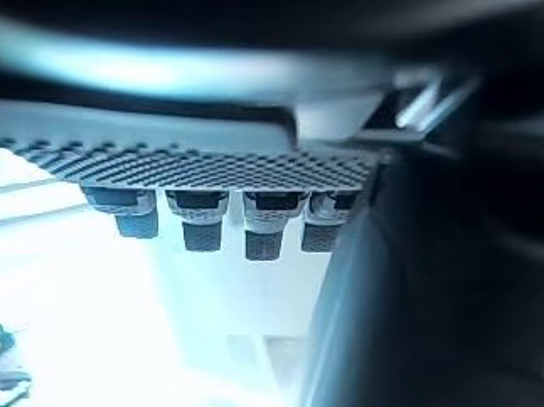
Prompt: what is distance of the surface at (214, 78) to the camera
Response: roughly 4.7 centimeters

Prompt: what is distance of the surface at (534, 359) to the camera
Response: roughly 4.5 centimeters

Prompt: what is distance of the surface at (472, 74) to the camera
Response: roughly 4.8 centimeters

